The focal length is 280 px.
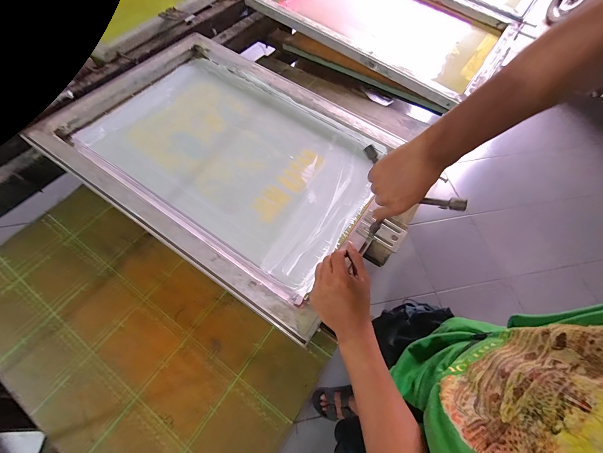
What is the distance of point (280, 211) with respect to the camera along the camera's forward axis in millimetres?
537

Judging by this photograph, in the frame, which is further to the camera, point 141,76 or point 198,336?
point 141,76

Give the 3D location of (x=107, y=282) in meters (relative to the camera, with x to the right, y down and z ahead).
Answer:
(-0.345, 0.099, 0.489)

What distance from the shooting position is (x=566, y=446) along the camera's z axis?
190mm

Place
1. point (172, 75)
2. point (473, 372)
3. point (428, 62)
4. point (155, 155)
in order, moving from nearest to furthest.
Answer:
point (473, 372)
point (155, 155)
point (172, 75)
point (428, 62)

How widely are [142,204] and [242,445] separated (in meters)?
0.417

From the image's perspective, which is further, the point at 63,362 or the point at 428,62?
the point at 428,62

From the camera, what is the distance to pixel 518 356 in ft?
0.956

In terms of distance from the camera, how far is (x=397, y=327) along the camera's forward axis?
701 millimetres

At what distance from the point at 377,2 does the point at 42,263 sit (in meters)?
1.320

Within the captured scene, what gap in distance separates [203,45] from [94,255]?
2.041ft

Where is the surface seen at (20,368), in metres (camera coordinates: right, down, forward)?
(-0.434, 0.219, 0.425)

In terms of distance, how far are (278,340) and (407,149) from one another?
34.2cm

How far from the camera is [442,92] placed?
2.396 feet

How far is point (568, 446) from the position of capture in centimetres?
18.9

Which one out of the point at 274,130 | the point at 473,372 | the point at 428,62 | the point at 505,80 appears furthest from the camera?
the point at 428,62

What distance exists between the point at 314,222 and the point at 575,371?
39.0 centimetres

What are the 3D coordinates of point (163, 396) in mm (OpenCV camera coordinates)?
(-201, 246, 401)

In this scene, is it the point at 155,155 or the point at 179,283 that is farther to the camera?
the point at 155,155

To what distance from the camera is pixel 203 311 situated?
1.520 ft

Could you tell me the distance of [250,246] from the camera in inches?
19.99

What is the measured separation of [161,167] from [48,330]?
34.3 cm

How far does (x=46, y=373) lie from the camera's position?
1.385 ft
